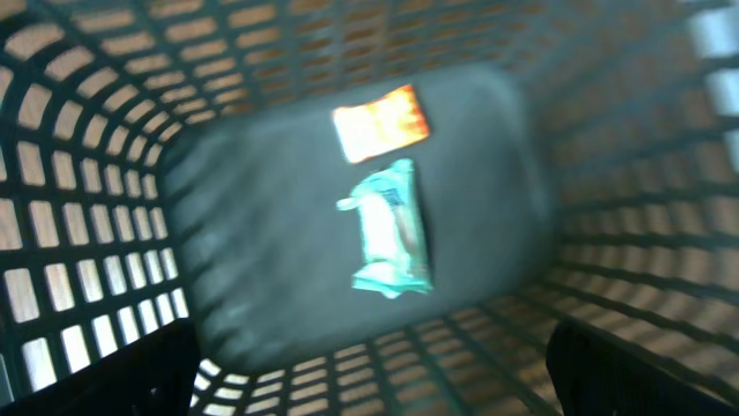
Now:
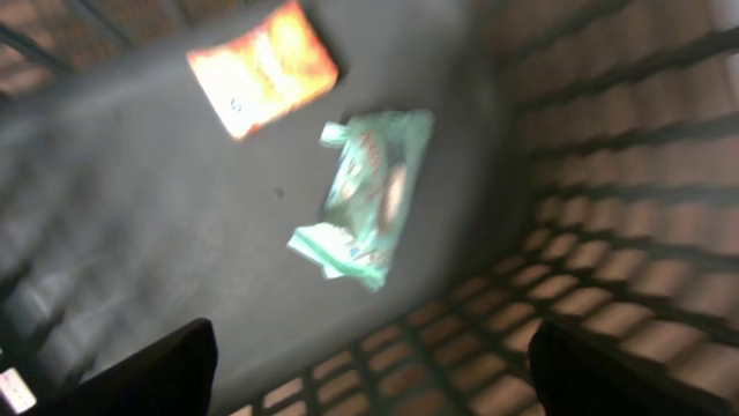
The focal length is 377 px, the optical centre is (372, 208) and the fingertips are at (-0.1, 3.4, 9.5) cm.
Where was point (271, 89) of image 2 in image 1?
[384, 136]
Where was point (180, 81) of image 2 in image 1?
[322, 123]
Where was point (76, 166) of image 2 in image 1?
[247, 166]
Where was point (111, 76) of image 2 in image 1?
[281, 115]
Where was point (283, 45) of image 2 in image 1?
[396, 110]
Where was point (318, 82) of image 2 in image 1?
[413, 136]
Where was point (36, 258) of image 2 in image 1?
[206, 221]
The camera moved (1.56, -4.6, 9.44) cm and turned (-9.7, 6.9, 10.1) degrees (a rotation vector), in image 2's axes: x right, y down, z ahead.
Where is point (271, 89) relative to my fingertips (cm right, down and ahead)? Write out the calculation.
Same point in image 1: (384, 136)
Lens distortion: small
Without the rotation = (384, 136) rotated by (9.7, -6.9, -10.1) degrees = (319, 70)
Disparity in x = 319 − 271 = 48 px
Pixels from centre = 319 − 372 = -53 px
Depth = (focal length × move right − pixels from centre × move ahead) / disparity = (377 × 1.56 − (-53) × 9.44) / 48 = (588.12 − (-500.32)) / 48 = 1088.44 / 48 = 22.7 cm
Right of the camera = (x − centre x) × depth / focal length = (271 − 372) × 22.7 / 377 = -6.1 cm
Down from the camera = (y − centre y) × depth / focal length = (89 − 208) × 22.7 / 377 = -7.2 cm
From the fingertips = (right, down, depth) − fingertips = (-6.1, -7.2, 22.7) − (-0.1, 3.4, 9.5) = (-6.0, -10.6, 13.2) cm
Is that point where the fingertips would close? no
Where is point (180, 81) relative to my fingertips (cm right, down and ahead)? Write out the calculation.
Same point in image 1: (322, 123)
Lens distortion: small
Without the rotation = (322, 123) rotated by (9.7, -6.9, -10.1) degrees = (250, 65)
Disparity in x = 250 − 180 = 70 px
Pixels from centre = 250 − 372 = -122 px
Depth = (focal length × move right − pixels from centre × move ahead) / disparity = (377 × 1.56 − (-122) × 9.44) / 70 = (588.12 − (-1151.68)) / 70 = 1739.8 / 70 = 24.9 cm
Right of the camera ≈ -12.8 cm
Down from the camera ≈ -8.5 cm
From the fingertips = (right, down, depth) − fingertips = (-12.8, -8.5, 24.9) − (-0.1, 3.4, 9.5) = (-12.7, -11.9, 15.4) cm
Is that point where the fingertips would close? no
